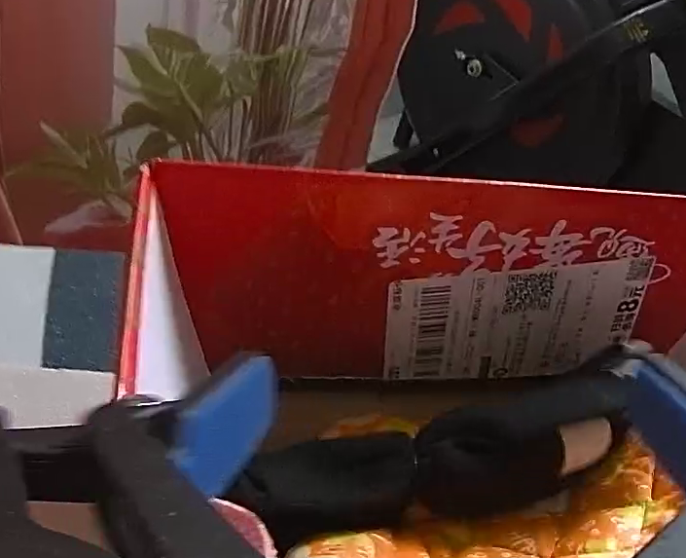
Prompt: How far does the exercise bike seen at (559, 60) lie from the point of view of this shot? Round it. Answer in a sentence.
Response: Seen from the camera, the exercise bike seen at (559, 60) lies at a depth of 95 cm.

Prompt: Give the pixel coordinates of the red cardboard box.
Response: (363, 244)

